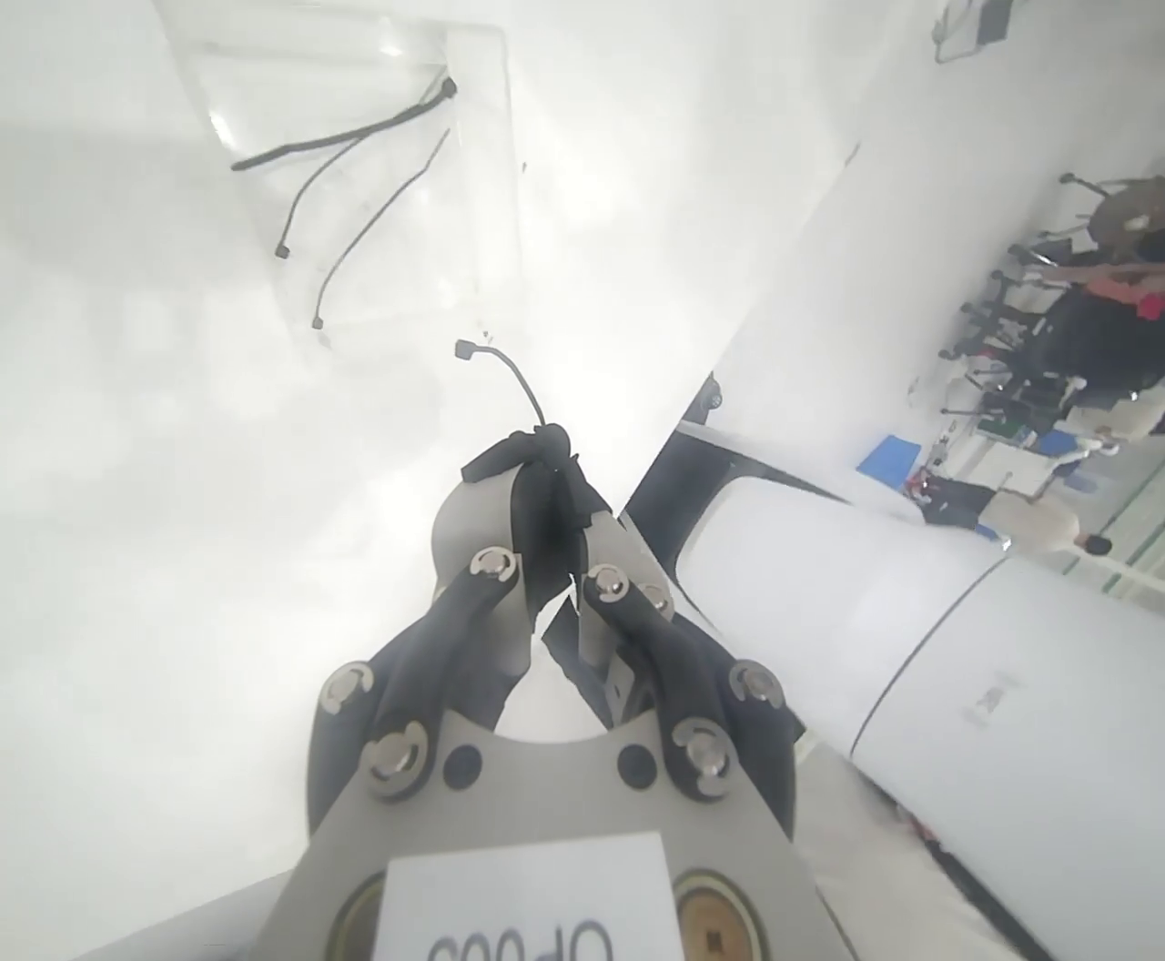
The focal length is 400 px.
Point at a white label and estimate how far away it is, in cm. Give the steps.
Position in the image: (596, 899)
Edges: (383, 897), (673, 897)
Size in pixels = 673 - 383 = 290 px
Actual size ~ 3.3 cm
Distance = focal length * actual size / size in pixels = 400 * 3.3 / 290 = 4.6 cm
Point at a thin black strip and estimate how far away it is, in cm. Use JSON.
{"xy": [993, 569], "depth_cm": 29.3}
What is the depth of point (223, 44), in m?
0.127
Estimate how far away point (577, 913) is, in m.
0.046
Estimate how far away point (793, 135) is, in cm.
27.9
